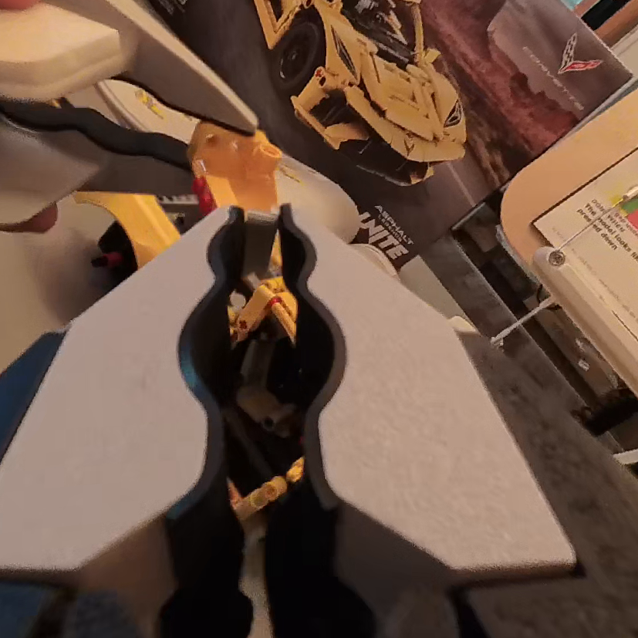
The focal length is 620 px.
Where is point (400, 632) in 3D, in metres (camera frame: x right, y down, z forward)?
(0.007, 0.029, 0.060)

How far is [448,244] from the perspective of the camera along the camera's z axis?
3852 mm

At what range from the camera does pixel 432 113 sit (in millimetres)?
554

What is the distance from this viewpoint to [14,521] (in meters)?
0.07

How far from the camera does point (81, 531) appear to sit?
0.07 meters

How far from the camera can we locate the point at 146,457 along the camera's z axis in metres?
0.07

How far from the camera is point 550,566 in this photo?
2.67 inches

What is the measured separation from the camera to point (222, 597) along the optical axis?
0.790 feet

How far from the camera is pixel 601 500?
0.244 feet

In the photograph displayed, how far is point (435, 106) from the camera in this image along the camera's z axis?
1.810 ft
